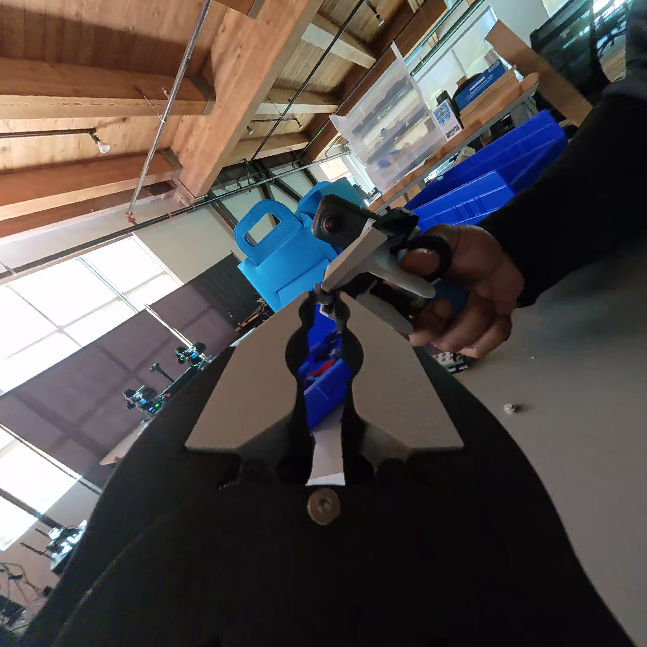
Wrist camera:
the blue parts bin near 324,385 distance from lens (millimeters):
336
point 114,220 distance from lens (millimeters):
3930
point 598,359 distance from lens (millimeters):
190
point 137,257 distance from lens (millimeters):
4058
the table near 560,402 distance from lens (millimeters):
184
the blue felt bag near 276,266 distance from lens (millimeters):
682
